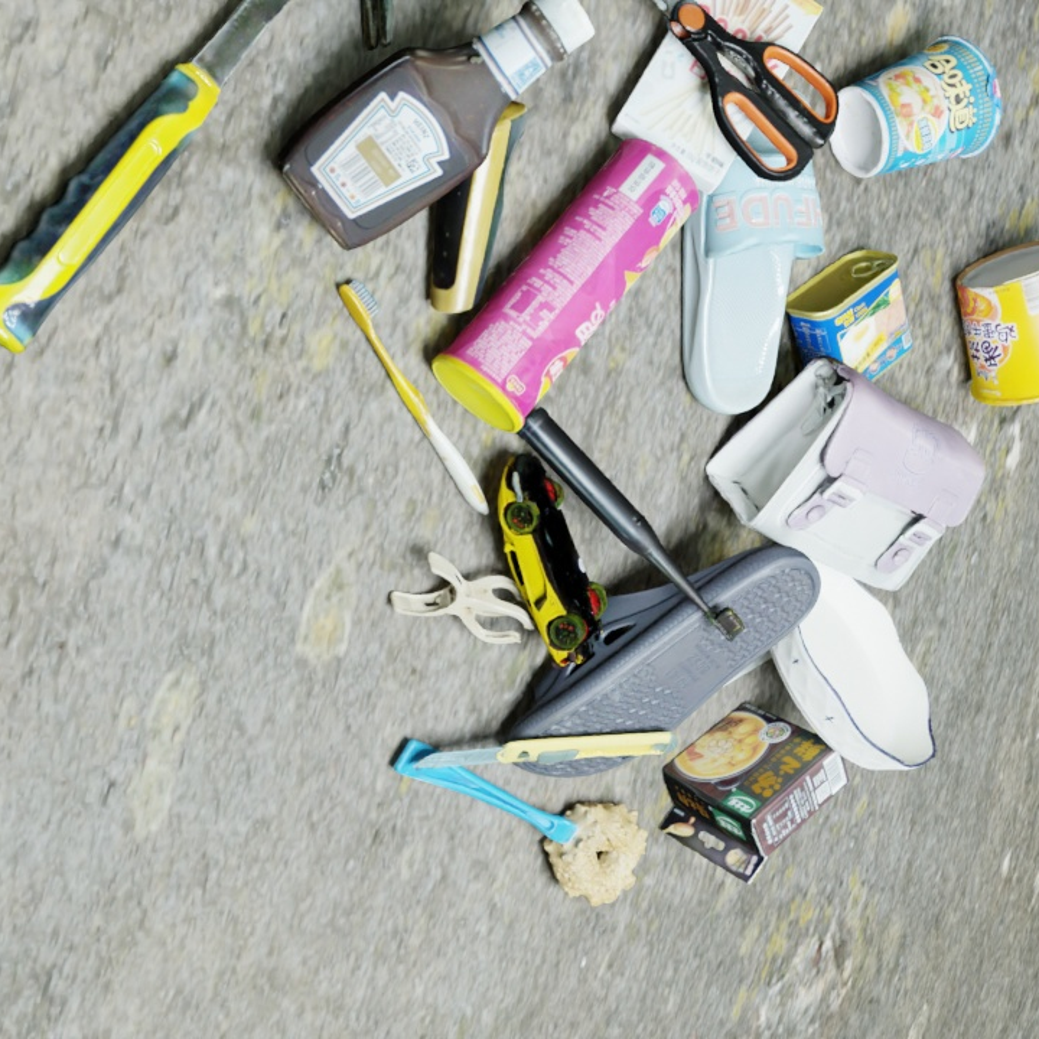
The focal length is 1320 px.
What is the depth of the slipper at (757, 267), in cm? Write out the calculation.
Edges: (811, 166), (718, 413)
Real size across the view ~ 19.7 cm
Apparent size = sqrt((811 - 718)**2 + (413 - 166)**2) = 264 px
Depth = focal length * real size / apparent size = 1320 * 19.7 / 264 = 98.5 cm
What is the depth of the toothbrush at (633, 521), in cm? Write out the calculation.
Edges: (526, 417), (735, 638)
Real size across the view ~ 21.3 cm
Apparent size = sqrt((735 - 526)**2 + (638 - 417)**2) = 304 px
Depth = focal length * real size / apparent size = 1320 * 21.3 / 304 = 92.5 cm
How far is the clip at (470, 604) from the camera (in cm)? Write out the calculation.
Edges: (391, 592), (523, 636)
Real size across the view ~ 9.6 cm
Apparent size = sqrt((523 - 391)**2 + (636 - 592)**2) = 139 px
Depth = focal length * real size / apparent size = 1320 * 9.6 / 139 = 91.2 cm
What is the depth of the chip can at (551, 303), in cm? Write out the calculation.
Edges: (677, 160), (462, 406)
Real size across the view ~ 21.9 cm
Apparent size = sqrt((677 - 462)**2 + (406 - 160)**2) = 327 px
Depth = focal length * real size / apparent size = 1320 * 21.9 / 327 = 88.4 cm
